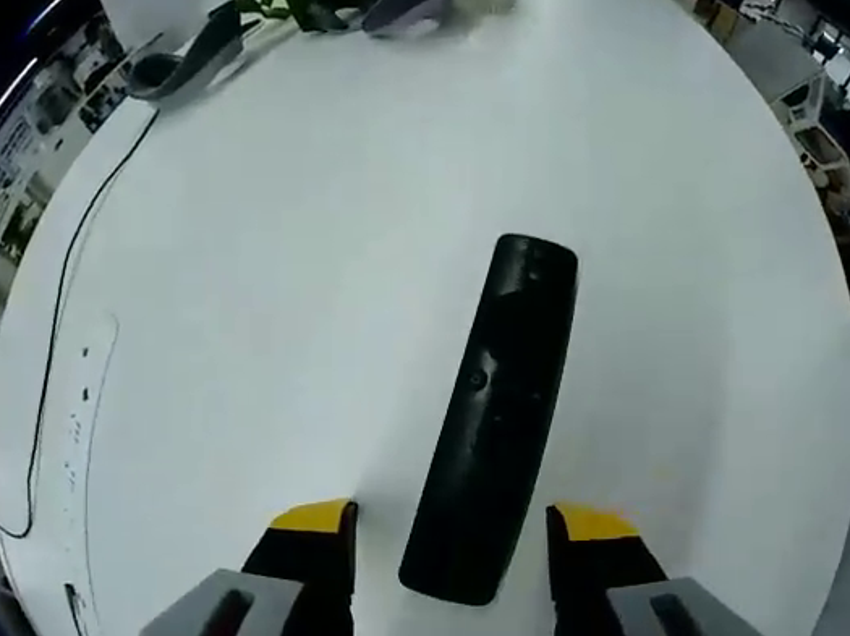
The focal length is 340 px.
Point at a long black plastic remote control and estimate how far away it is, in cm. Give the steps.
Pixel: (499, 413)
Opposite edges: (448, 407), (548, 436)
Apparent size = sqrt((548 - 448)^2 + (436 - 407)^2) = 104 px
Physical size: about 4.0 cm
Distance = focal length * physical size / apparent size = 340 * 4.0 / 104 = 13.1 cm
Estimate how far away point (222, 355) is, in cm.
15.0
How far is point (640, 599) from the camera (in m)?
0.046
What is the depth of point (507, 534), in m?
0.104
